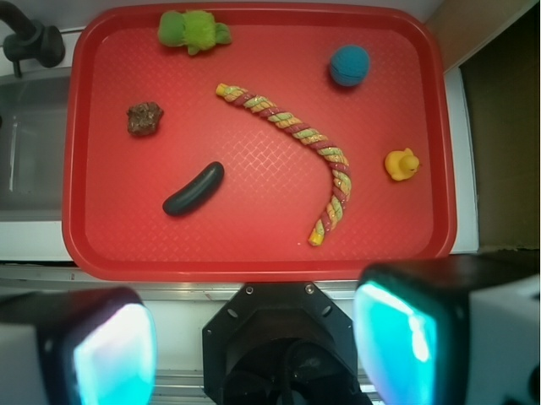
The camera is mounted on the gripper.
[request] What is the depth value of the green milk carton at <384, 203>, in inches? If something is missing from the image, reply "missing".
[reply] missing
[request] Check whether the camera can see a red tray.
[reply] yes
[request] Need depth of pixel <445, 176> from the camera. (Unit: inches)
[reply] The range from the camera to pixel <445, 176> is 11.2 inches.
